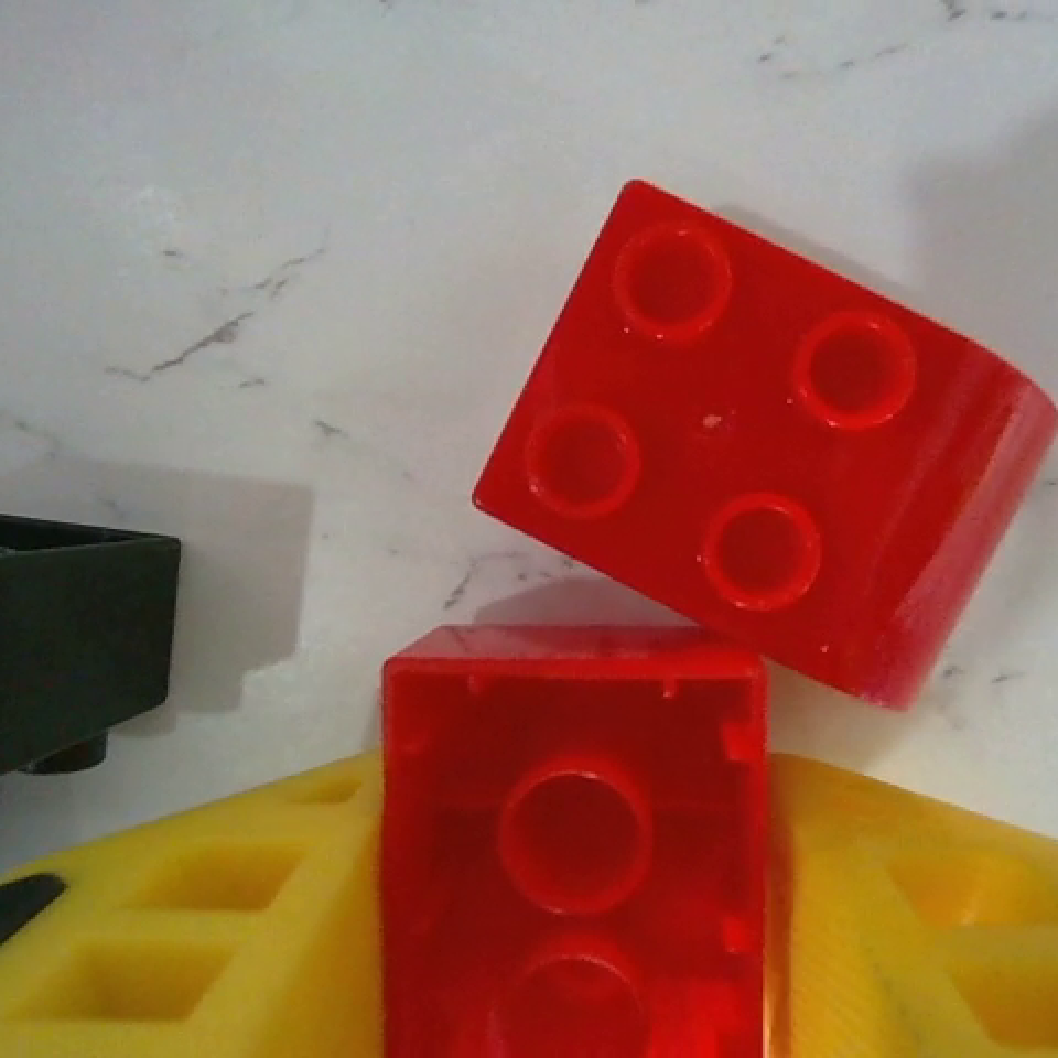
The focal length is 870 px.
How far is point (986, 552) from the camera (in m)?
0.08
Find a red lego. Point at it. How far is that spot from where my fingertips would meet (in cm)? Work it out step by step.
Where the fingertips would meet: at (587, 794), depth ≈ 9.5 cm
Red lego: at (741, 430), depth ≈ 7.0 cm
Forward = object depth - fingertip depth = 7.0 - 9.5 = -2.5 cm
Right of the fingertips ≈ 1.2 cm
Down from the fingertips ≈ -3.7 cm
Total distance = √(forward² + right² + down²) = √((-2.5)² + 1.2² + (-3.7)²) = 4.6 cm
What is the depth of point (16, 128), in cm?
9.7
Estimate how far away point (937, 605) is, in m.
0.07
